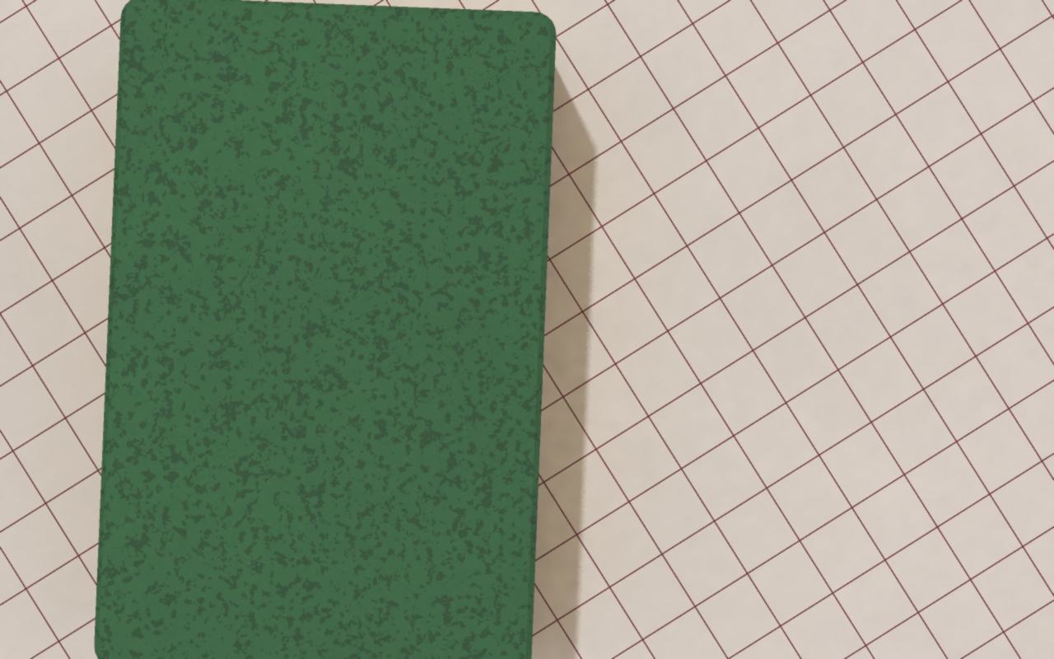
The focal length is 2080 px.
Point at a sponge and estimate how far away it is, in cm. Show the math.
Location: (324, 332)
Edges: (108, 326), (543, 344)
Size in the image = √((543 - 108)² + (344 - 326)²) = 435 px
Actual size ≈ 7.3 cm
Distance from the camera = focal length · actual size / size in the image = 2080 · 7.3 / 435 = 34.9 cm
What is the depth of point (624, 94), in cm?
38.9
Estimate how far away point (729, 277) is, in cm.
38.9
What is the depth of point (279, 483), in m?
0.348
